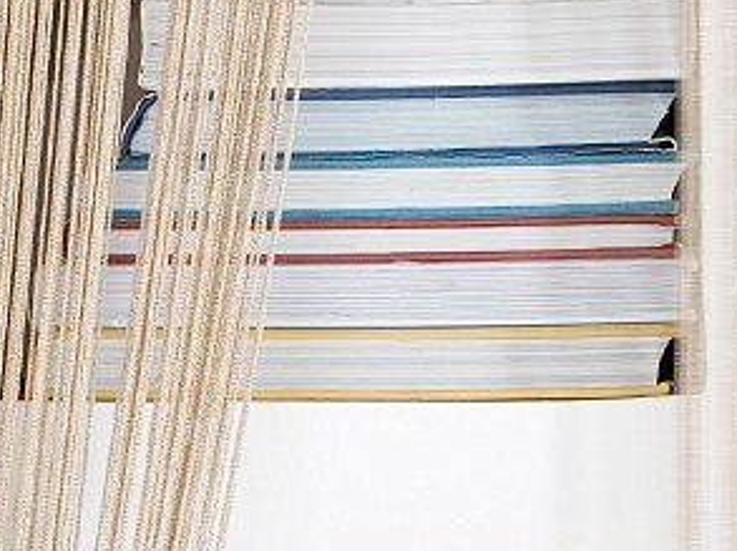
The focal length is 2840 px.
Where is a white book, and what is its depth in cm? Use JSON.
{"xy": [441, 366], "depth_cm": 100.9}
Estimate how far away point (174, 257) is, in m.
0.949
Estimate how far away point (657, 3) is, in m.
0.998
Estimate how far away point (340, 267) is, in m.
1.013
